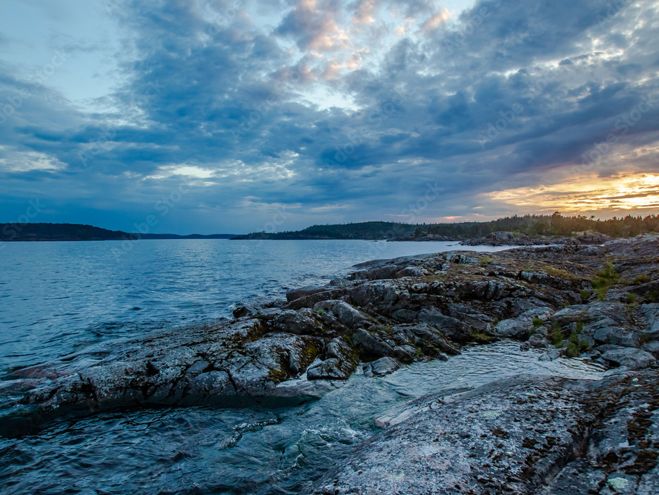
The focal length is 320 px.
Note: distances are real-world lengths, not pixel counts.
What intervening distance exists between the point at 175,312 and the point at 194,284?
15.1 meters

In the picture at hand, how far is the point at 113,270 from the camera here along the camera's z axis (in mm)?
56253

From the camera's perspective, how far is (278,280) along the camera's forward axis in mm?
42322

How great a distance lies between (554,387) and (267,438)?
6.79 m

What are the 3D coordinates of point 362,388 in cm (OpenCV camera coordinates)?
(105, 456, 1027)

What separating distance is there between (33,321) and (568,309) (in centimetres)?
3250

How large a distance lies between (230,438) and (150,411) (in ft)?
10.5

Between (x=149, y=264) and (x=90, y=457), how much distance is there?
6937 centimetres

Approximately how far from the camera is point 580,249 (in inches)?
1810

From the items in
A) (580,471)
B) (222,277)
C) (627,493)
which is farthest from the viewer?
(222,277)

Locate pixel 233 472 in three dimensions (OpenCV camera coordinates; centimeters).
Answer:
(-209, 488, 677)

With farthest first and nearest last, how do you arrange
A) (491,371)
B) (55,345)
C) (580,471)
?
(55,345) > (491,371) > (580,471)

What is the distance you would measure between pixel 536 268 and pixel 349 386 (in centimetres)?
1709

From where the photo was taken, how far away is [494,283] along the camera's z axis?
58.6 ft

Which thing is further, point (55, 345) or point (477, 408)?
point (55, 345)

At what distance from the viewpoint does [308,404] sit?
374 inches

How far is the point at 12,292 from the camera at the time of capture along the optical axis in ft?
109

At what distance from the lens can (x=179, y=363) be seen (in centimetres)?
1089

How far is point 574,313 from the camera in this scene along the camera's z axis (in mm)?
14090

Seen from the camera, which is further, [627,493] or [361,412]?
[361,412]

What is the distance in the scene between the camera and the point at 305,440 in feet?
25.5

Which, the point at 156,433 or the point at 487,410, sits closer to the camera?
the point at 487,410

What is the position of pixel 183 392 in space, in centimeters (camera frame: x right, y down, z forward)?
(-469, 466, 992)
